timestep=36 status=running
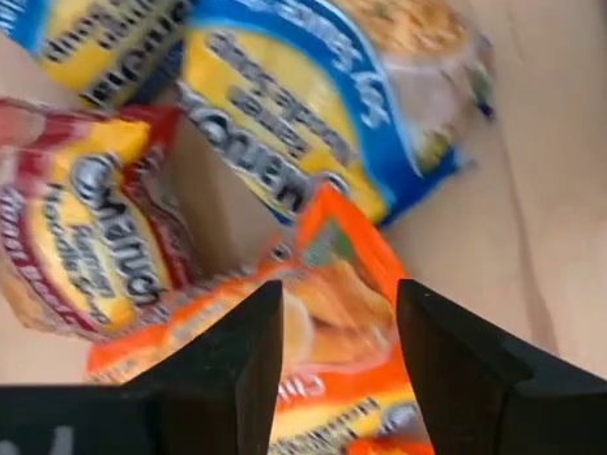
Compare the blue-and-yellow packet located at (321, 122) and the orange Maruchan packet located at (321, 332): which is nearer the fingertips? The orange Maruchan packet
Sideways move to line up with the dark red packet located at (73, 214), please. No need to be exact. Left 0.10m
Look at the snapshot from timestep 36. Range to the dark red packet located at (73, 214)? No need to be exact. 0.15m
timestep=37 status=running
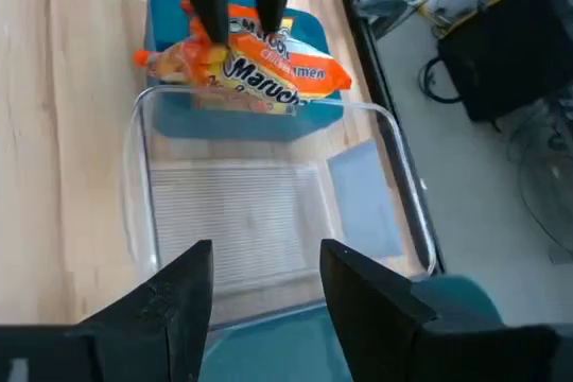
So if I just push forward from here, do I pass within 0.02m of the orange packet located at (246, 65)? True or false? False
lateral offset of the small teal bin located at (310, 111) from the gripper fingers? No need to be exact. Right 0.05m
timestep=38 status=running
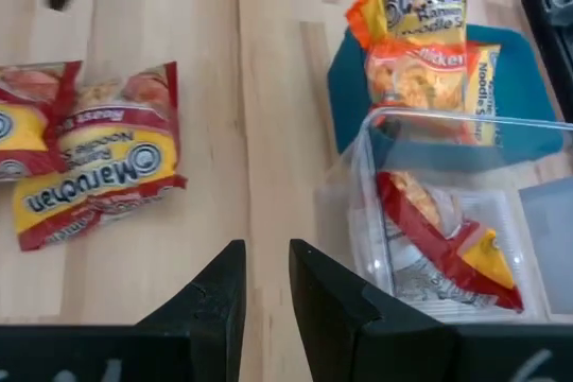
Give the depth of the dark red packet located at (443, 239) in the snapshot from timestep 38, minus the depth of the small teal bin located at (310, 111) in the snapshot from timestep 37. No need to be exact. -0.12m
